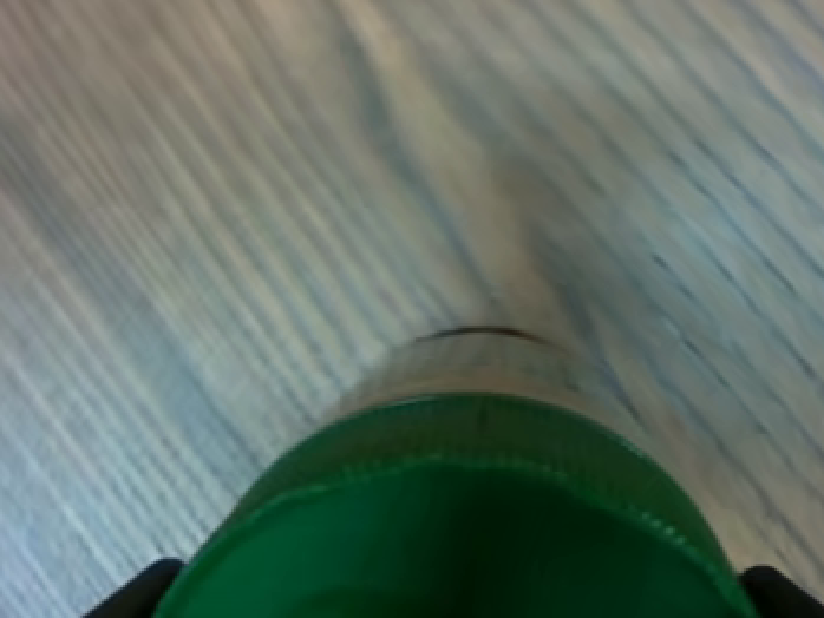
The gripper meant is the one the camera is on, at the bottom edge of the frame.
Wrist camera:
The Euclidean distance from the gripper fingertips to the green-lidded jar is 2.7 centimeters.
